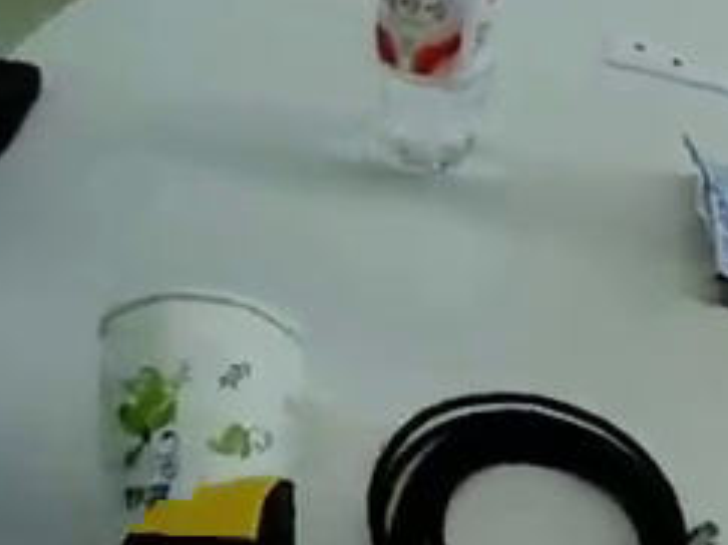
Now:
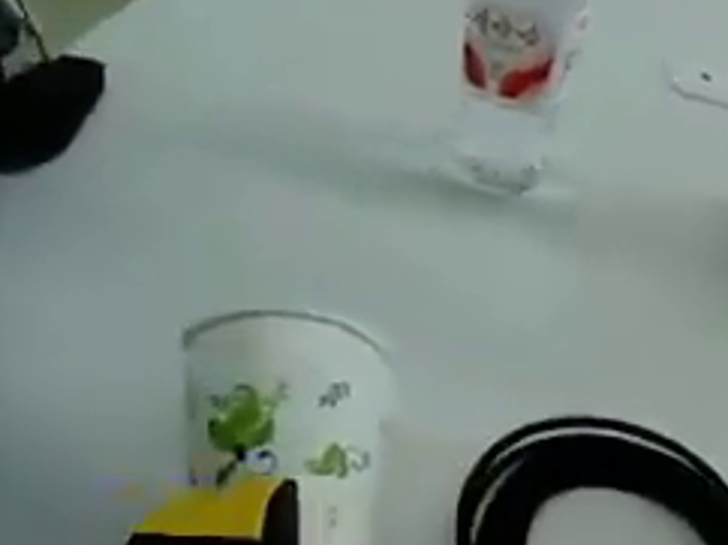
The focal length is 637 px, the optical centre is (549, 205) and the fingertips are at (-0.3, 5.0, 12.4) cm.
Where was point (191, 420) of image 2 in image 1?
[105, 406]
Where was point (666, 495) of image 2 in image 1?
[591, 471]
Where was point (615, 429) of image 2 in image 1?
[537, 404]
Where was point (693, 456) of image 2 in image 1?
[619, 431]
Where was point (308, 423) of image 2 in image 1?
[209, 403]
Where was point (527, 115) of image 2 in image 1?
[443, 92]
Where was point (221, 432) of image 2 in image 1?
[130, 415]
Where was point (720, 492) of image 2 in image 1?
[647, 467]
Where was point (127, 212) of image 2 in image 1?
[64, 212]
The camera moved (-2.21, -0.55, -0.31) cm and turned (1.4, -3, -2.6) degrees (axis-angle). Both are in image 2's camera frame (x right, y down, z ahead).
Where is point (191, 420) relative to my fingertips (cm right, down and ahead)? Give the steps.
Same point in image 1: (105, 406)
Lens distortion: too large to triangulate
Depth by eye ≈ 16.0 cm
Right of the camera ≈ -10.7 cm
Down from the camera ≈ 6.4 cm
Offset = (right, down, depth) - fingertips = (-10.7, 6.4, 16.0) - (-0.3, 5.0, 12.4) = (-10.4, 1.4, 3.6) cm
Is that point where the fingertips would close? no
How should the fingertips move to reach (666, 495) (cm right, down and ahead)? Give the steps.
Same point in image 1: (591, 471)
Lens distortion: too large to triangulate
Depth by eye ≈ 22.1 cm
Right of the camera ≈ 4.4 cm
Down from the camera ≈ 11.0 cm
Offset = (right, down, depth) - fingertips = (4.4, 11.0, 22.1) - (-0.3, 5.0, 12.4) = (4.7, 6.0, 9.7) cm
Is that point where the fingertips would close? no
